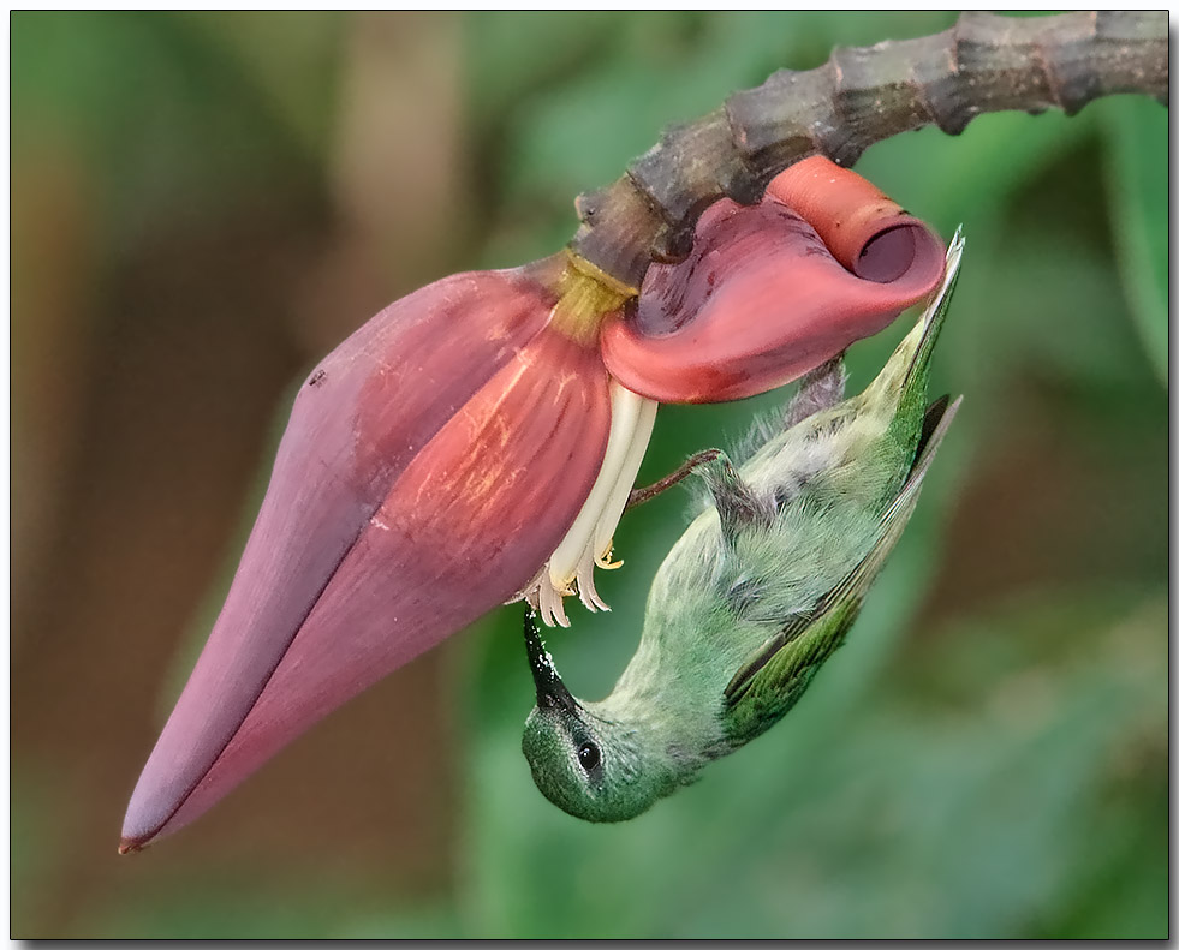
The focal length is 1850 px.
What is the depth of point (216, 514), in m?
0.42
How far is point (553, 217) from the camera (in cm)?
42.5
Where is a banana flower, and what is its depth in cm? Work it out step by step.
Location: (505, 453)
Endpoints: (120, 849), (865, 183)
Size in pixels = sqrt((865 - 120)**2 + (849 - 183)**2) = 999 px
Real size ~ 13.9 cm
Distance = focal length * real size / size in pixels = 1850 * 13.9 / 999 = 25.7 cm
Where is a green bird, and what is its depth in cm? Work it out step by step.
Location: (749, 587)
Endpoints: (571, 813), (960, 237)
Size in pixels = sqrt((960 - 571)**2 + (813 - 237)**2) = 695 px
Real size ~ 11.9 cm
Distance = focal length * real size / size in pixels = 1850 * 11.9 / 695 = 31.7 cm
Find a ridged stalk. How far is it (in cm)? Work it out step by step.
Location: (863, 117)
Endpoints: (579, 213), (1166, 16)
Size in pixels = sqrt((1166 - 579)**2 + (213 - 16)**2) = 619 px
Real size ~ 8.7 cm
Distance = focal length * real size / size in pixels = 1850 * 8.7 / 619 = 26.0 cm
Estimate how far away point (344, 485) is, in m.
0.26
